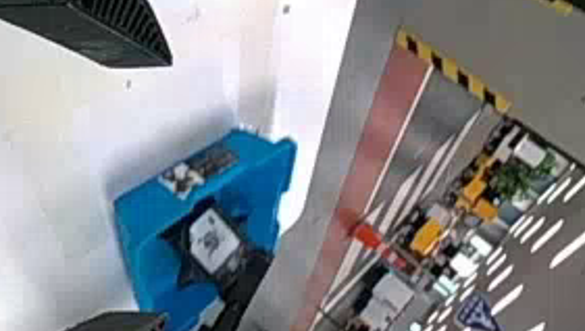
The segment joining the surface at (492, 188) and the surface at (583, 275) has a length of 4.22 meters.
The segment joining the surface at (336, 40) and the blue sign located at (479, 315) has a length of 4.63 meters.
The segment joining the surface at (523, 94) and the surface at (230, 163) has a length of 2.27 meters.
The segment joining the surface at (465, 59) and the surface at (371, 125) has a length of 1.09 meters.
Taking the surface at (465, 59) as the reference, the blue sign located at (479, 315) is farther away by 1.99 meters.
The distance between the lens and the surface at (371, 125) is 3.47 meters.
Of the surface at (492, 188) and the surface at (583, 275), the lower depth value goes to the surface at (583, 275).
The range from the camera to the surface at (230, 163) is 0.52 meters.
